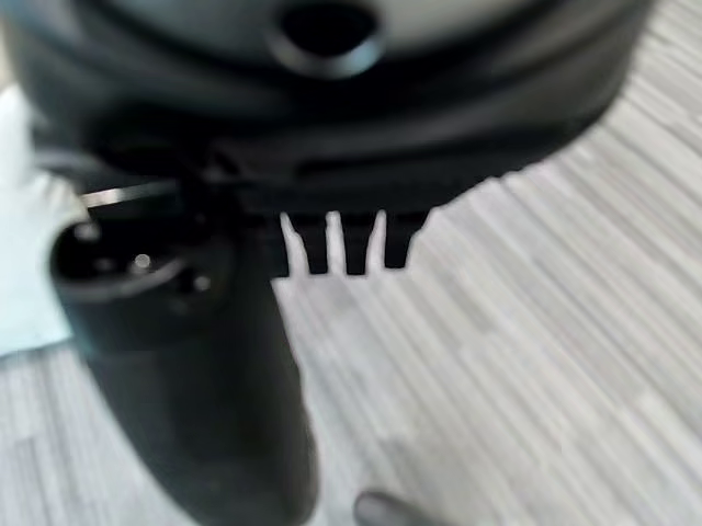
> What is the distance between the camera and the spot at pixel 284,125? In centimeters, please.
5.6 centimeters
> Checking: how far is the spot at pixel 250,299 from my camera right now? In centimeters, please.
8.1 centimeters
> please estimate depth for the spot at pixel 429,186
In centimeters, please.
7.2 centimeters
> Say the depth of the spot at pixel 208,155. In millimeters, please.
61 millimeters
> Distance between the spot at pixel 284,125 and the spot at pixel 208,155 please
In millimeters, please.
16 millimeters
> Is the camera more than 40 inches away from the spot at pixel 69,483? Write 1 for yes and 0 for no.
0
